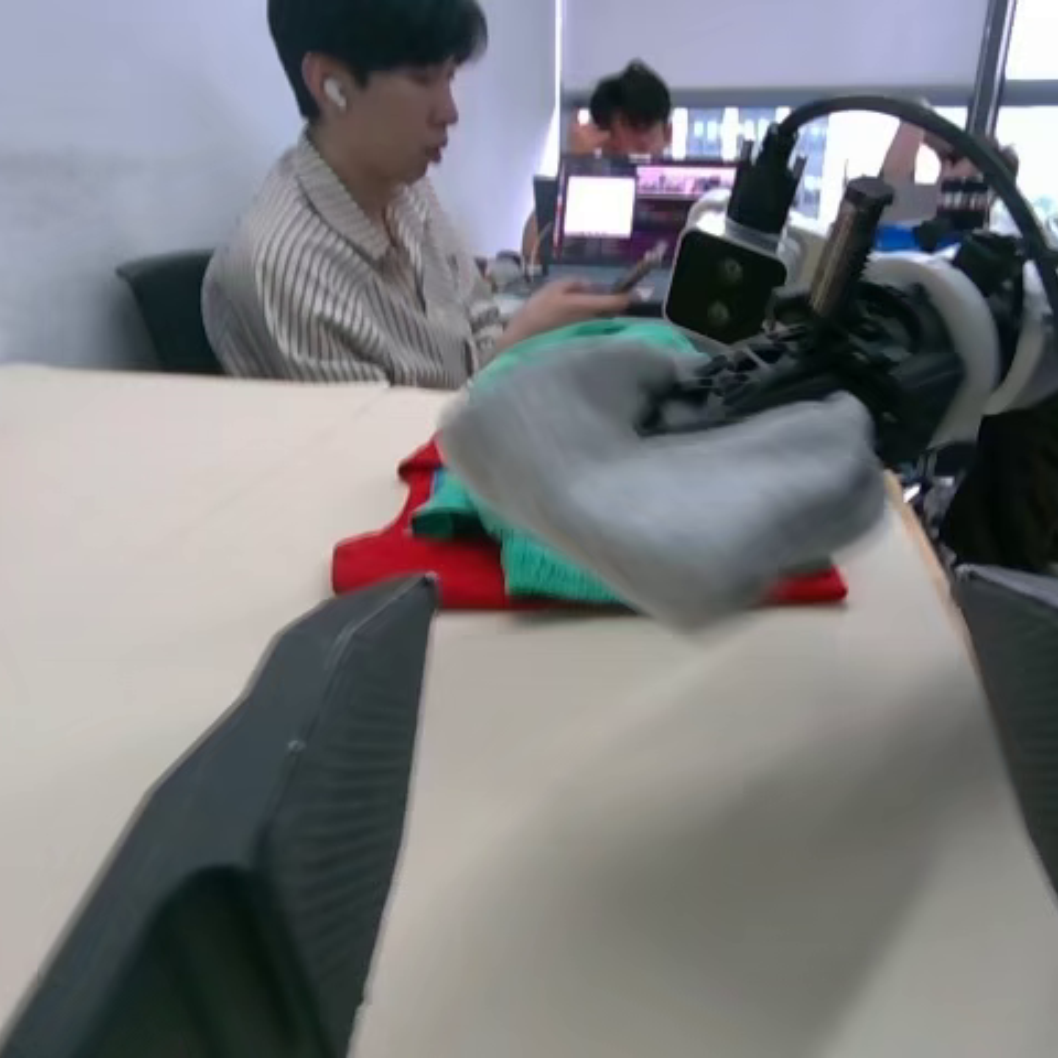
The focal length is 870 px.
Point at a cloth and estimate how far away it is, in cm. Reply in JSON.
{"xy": [693, 523], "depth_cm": 18.6}
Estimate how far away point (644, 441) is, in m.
0.21
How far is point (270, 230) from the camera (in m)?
0.86
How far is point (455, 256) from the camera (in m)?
1.07
